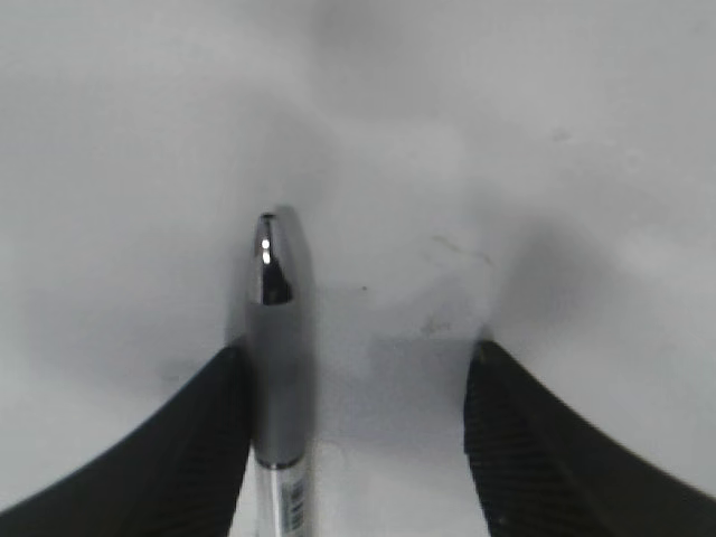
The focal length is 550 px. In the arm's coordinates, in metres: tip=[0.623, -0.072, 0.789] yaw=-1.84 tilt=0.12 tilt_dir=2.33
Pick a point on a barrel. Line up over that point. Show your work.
Barrel: at (276, 370)
Where the gripper would land: (355, 362)
Gap right in the image ~ -0.016 m
Gap up in the image ~ 0.004 m
Image right, in the arm's axes = (cos(yaw), sin(yaw)) = (cos(-1.84), sin(-1.84)) = (-0.266, -0.964)
Image up, in the arm's axes = (-sin(yaw), cos(yaw)) = (0.964, -0.266)
Move = gap right * image right + gap up * image up = -0.016 * (-0.266, -0.964) + 0.004 * (0.964, -0.266) = (0.008, 0.014) m
Goal = tip + move = (0.623, -0.072) + (0.008, 0.014) = (0.631, -0.058) m
Length of the move = sqrt(0.008**2 + 0.014**2) = 0.016 m
Lined up before moving (within 0.02 m)? 0.016 < 0.02, so yes
